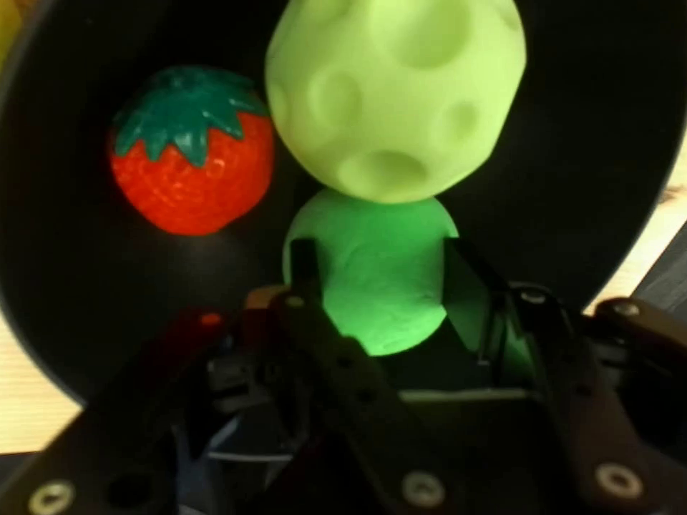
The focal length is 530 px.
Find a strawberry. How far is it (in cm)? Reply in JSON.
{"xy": [197, 174], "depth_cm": 13.6}
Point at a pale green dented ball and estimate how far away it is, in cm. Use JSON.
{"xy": [397, 101], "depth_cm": 11.4}
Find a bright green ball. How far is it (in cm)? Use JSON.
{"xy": [384, 307], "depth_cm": 15.6}
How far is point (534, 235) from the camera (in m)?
0.199
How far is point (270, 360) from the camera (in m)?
0.115
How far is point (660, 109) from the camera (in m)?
0.161
